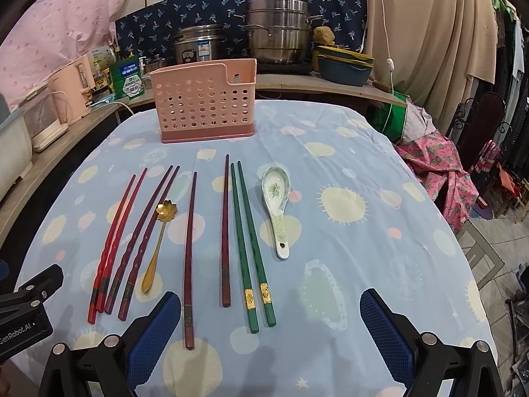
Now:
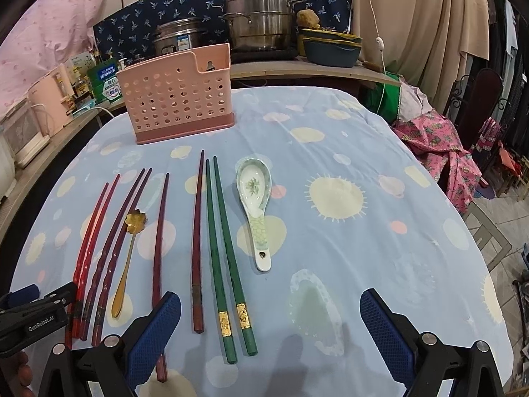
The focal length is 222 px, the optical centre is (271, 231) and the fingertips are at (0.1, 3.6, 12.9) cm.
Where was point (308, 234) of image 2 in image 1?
[319, 233]
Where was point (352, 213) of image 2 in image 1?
[356, 219]
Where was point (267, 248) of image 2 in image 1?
[286, 240]
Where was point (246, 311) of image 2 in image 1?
[268, 289]
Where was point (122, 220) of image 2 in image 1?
[152, 209]
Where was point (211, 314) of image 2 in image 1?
[237, 291]
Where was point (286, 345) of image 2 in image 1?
[299, 319]
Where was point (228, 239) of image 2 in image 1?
[252, 232]
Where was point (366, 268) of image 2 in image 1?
[366, 264]
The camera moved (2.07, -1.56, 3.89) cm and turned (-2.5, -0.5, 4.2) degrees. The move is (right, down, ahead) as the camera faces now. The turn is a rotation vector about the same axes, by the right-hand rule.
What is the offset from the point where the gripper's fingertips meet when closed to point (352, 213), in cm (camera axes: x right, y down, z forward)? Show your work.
Same point in image 1: (356, 219)
Lens distortion: too large to triangulate
Depth ≈ 21.6 cm
Right of the camera ≈ 8.3 cm
Down from the camera ≈ -1.8 cm
Offset = (right, down, depth) - fingertips = (8.3, -1.8, 21.6) - (0.1, 3.6, 12.9) = (8.2, -5.4, 8.7) cm
If I closed now, would that point be between the fingertips? no
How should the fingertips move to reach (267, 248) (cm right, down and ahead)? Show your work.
Same point in image 1: (286, 240)
Lens distortion: small
With the camera's turn undone = (286, 240) rotated by (2.5, 0.5, -4.2) degrees = (288, 229)
Shift in x = 288 - 267 = 21 px
Pixels from centre = 288 - 271 = 17 px
Depth = (focal length * move right - pixels from centre * move ahead) / shift = (222 * 2.07 - 17 * 3.89) / 21 = (459.54 - 66.13) / 21 = 393.41 / 21 = 18.7 cm
Right of the camera = (x - centre x) * depth / focal length = (267 - 271) * 18.7 / 222 = -0.3 cm
Down from the camera = (y - centre y) * depth / focal length = (248 - 231) * 18.7 / 222 = 1.4 cm
Offset = (right, down, depth) - fingertips = (-0.3, 1.4, 18.7) - (0.1, 3.6, 12.9) = (-0.4, -2.2, 5.8) cm
If I closed now, would that point be between the fingertips? no
